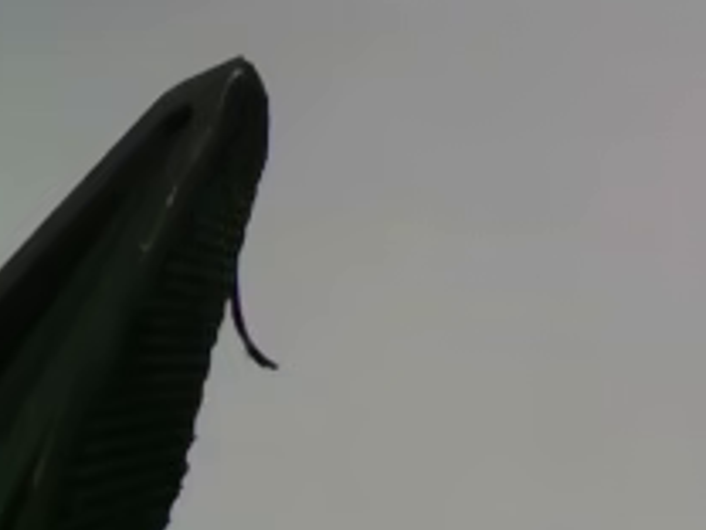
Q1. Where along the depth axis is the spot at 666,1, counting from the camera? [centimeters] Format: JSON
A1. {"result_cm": 37.9}

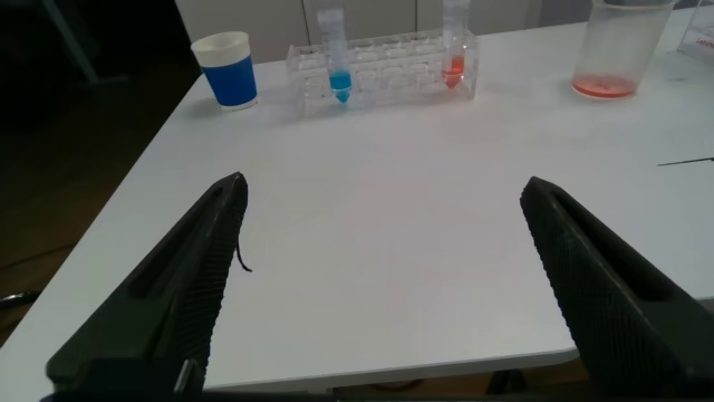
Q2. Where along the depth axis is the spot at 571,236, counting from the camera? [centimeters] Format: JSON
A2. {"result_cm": 9.3}

